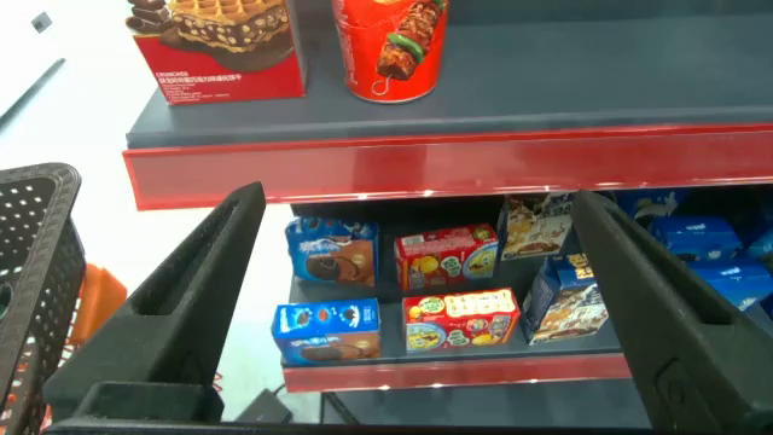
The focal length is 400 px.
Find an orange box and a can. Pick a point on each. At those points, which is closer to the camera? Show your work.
Orange box: at (460, 319), depth ≈ 49.8 cm
Can: at (390, 29), depth ≈ 22.8 cm
Comparison: 22.8 < 49.8
Closer: can
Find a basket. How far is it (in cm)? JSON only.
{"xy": [41, 249], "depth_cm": 26.8}
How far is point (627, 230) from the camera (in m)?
0.106
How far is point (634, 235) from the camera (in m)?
0.103
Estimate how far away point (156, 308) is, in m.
0.083
